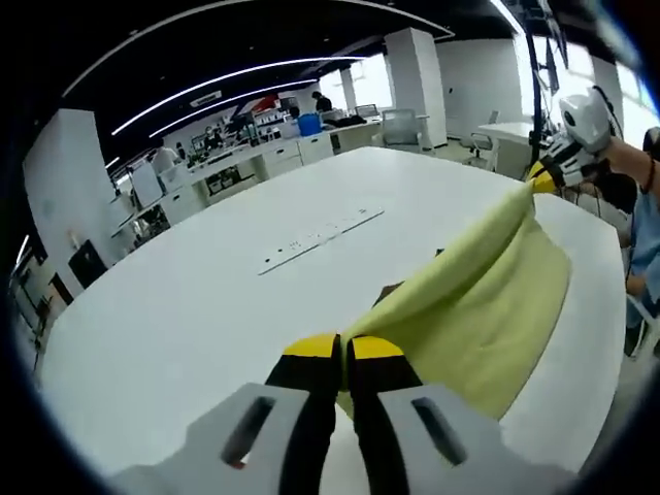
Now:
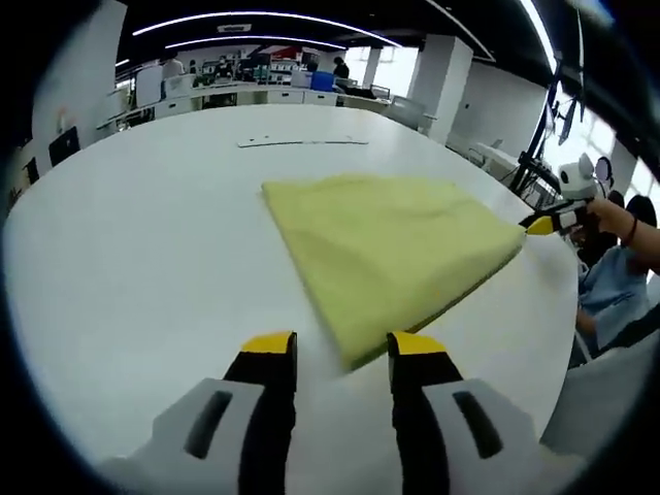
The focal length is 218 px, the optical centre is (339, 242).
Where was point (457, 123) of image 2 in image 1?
[449, 110]
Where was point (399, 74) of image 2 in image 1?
[377, 86]
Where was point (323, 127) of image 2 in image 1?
[332, 203]
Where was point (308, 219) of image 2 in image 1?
hidden
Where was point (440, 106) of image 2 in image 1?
[427, 102]
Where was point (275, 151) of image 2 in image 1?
[297, 270]
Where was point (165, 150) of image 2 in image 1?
[186, 288]
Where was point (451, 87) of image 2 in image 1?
[428, 78]
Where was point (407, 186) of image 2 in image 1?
hidden
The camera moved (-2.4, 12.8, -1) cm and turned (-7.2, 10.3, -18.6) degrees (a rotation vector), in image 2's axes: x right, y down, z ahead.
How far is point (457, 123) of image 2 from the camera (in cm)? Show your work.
Match in image 1: (449, 110)
Lens distortion: too large to triangulate
Depth ≈ 406.6 cm
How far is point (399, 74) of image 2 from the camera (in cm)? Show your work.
Match in image 1: (377, 86)
Lens distortion: too large to triangulate
Depth ≈ 441.0 cm
